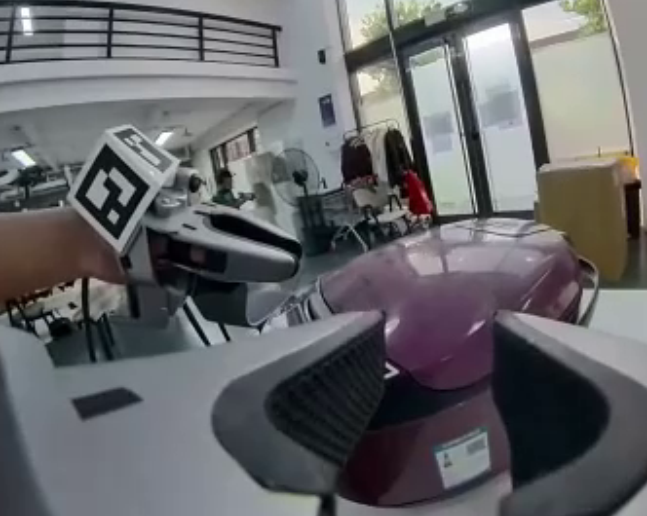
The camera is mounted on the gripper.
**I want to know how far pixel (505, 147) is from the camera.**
The estimated depth of pixel (505, 147) from the camera is 8.8 feet.

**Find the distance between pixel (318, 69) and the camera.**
In camera coordinates, pixel (318, 69) has a depth of 13.1 feet.

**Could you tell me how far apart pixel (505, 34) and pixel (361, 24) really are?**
Straight-line distance, pixel (505, 34) to pixel (361, 24): 7.4 feet.

